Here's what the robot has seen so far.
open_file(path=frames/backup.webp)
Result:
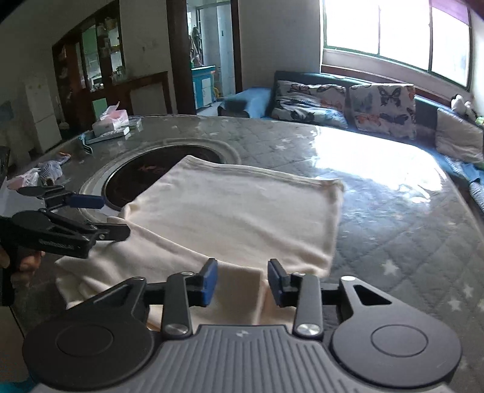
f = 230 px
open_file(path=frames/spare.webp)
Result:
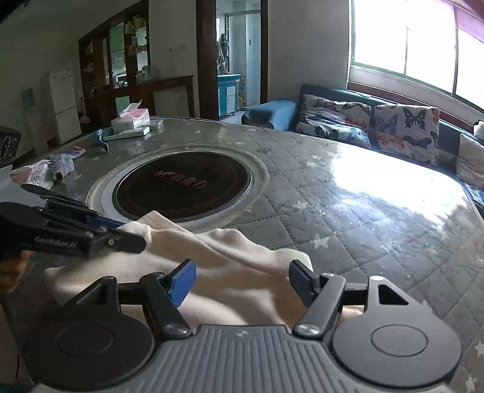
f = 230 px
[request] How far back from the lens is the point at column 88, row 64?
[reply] about 284 cm
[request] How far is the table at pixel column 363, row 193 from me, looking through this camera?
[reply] about 33 cm
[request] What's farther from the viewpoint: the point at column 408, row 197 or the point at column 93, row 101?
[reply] the point at column 93, row 101
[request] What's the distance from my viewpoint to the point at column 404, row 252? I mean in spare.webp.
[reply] about 22 cm
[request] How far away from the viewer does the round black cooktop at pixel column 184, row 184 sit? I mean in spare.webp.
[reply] about 35 cm
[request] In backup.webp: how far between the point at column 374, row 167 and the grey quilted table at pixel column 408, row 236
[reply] about 19 cm
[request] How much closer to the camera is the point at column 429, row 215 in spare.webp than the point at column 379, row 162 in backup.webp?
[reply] 12 cm
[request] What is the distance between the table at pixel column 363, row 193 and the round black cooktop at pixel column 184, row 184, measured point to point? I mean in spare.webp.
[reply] about 29 cm
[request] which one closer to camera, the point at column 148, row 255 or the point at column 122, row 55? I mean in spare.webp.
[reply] the point at column 148, row 255
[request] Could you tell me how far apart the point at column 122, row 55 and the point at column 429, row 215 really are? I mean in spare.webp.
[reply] about 507 cm
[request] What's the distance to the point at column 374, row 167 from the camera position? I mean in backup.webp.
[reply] about 38 cm
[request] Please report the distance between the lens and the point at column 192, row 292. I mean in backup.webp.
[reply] about 9 cm
